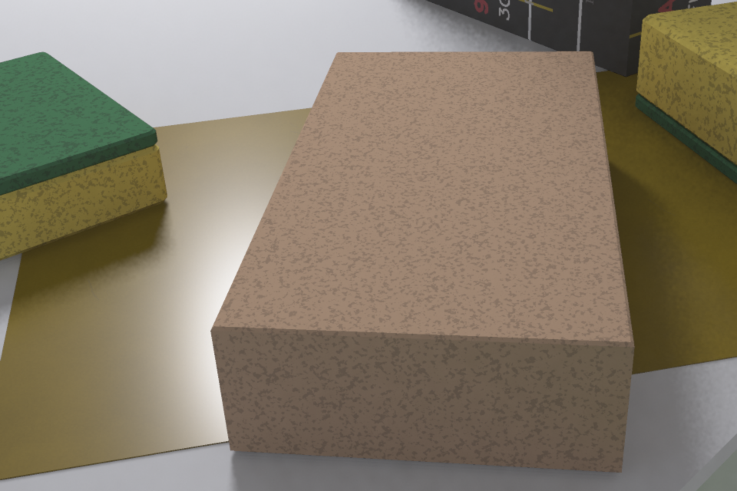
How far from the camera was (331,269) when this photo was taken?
10.24 inches

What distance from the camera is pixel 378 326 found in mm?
238

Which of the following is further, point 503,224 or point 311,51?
point 311,51

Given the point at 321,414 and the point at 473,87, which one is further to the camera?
the point at 473,87

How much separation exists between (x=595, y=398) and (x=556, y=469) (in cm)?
2.5

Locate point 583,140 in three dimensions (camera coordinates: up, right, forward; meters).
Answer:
(0.033, 0.067, 0.316)

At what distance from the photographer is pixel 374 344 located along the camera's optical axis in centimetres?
23.7

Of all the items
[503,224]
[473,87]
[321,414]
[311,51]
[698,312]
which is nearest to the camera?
[321,414]

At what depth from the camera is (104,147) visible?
355 millimetres

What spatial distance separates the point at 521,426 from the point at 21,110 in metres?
0.24

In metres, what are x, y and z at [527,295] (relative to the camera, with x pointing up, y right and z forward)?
(-0.012, 0.038, 0.245)

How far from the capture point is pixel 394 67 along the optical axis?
37.8 cm

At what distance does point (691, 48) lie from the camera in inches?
14.98

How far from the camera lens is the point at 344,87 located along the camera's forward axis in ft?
1.19

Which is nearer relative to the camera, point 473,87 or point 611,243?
point 611,243

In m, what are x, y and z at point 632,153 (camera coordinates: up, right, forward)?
(0.036, 0.103, 0.394)

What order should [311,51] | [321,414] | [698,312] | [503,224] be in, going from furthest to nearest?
[311,51]
[698,312]
[503,224]
[321,414]

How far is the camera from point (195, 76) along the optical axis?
49.1 cm

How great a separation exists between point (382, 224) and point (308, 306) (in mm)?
42

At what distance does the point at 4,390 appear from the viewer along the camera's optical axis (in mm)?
288

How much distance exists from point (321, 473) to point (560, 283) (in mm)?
76

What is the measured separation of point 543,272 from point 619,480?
0.176ft

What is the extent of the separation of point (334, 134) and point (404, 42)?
0.20 metres
